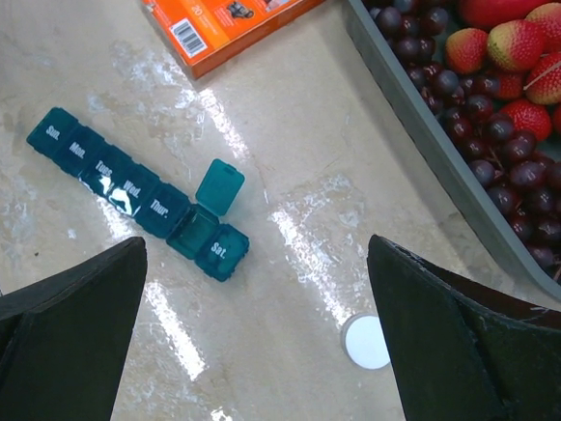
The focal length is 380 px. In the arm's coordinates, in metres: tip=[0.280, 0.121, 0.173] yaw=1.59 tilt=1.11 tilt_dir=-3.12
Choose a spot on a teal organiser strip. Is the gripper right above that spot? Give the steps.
Teal organiser strip: pixel (190, 227)
Going straight down, the gripper lands at: (258, 267)
Offset right in the picture ~ -0.052 m
Offset up in the picture ~ 0.029 m
Picture right, in the arm's axes = (cos(yaw), sin(yaw)) = (cos(1.59), sin(1.59)) = (-0.019, 1.000)
Picture up, in the arm's axes = (-sin(yaw), cos(yaw)) = (-1.000, -0.019)
Move = offset right * picture right + offset up * picture up = -0.052 * (-0.019, 1.000) + 0.029 * (-1.000, -0.019) = (-0.028, -0.053) m
New position = tip + move = (0.280, 0.121) + (-0.028, -0.053) = (0.252, 0.068) m
Distance to move = sqrt((-0.028)**2 + (-0.053)**2) = 0.060 m
Lined up (within 0.02 m)? 0.060 >= 0.02, so no
